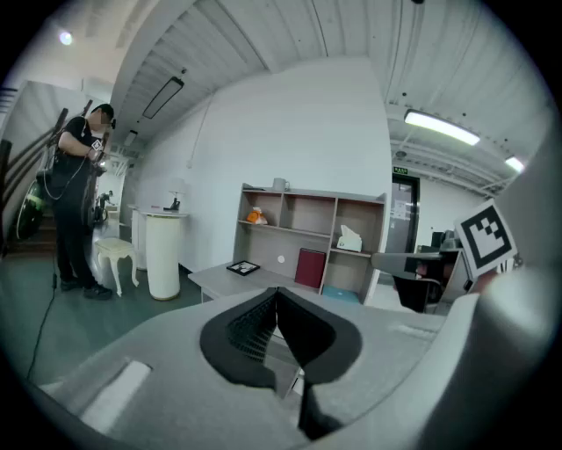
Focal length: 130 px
Question: whether pixel <186, 249> is farther from the viewer than pixel <314, 277>
Yes or no?
Answer: Yes

Question: Which one is farther, camera-wise: pixel <226, 192> or pixel <279, 133>? Answer in a sentence.
Answer: Comparing pixel <279, 133> and pixel <226, 192>, the more distant object is pixel <226, 192>.

Question: which is deeper pixel <205, 260> or pixel <302, 229>
Answer in a sentence.
Answer: For pixel <205, 260> versus pixel <302, 229>, the deeper object is pixel <205, 260>.

